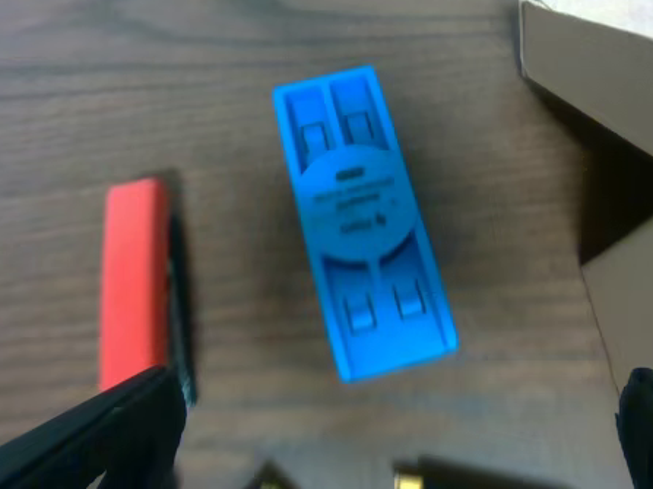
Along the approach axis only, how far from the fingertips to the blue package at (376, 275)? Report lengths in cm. 10.2
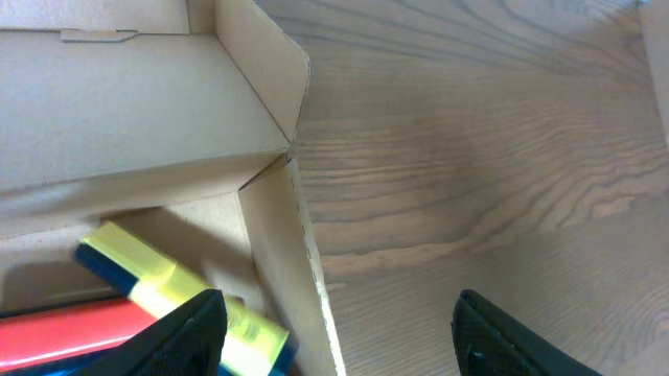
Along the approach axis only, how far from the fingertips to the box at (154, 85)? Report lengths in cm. 9.3
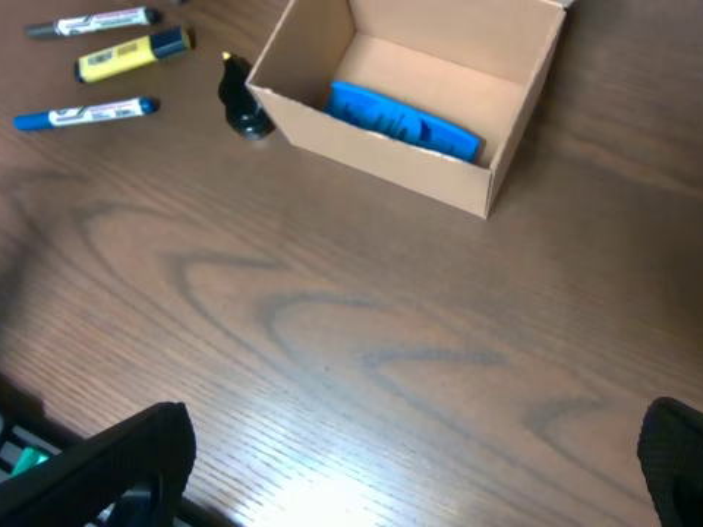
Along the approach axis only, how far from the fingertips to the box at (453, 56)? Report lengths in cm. 39.8
